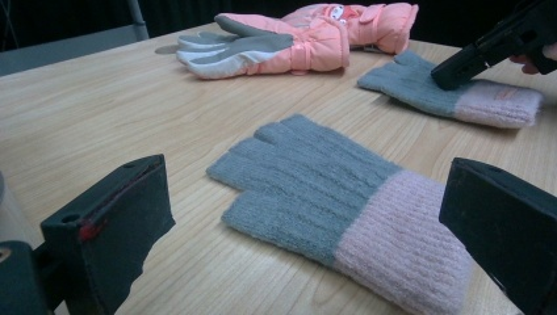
Find the distance between the spot at pixel 532,226 and the camera. In centimeters, please. Reply in plain English.

The distance from the camera to the spot at pixel 532,226 comes out to 6.3 centimeters.

For the log: distance between the spot at pixel 259,22 and the spot at pixel 532,226 in centimeters? Reply in plain English.

Going straight from the spot at pixel 259,22 to the spot at pixel 532,226 covers 35.6 centimeters.

Between the spot at pixel 259,22 and the spot at pixel 142,15, which is further from where the shot was taken? Reply in plain English.

Of the spot at pixel 142,15 and the spot at pixel 259,22, the more remote from the camera is the spot at pixel 142,15.

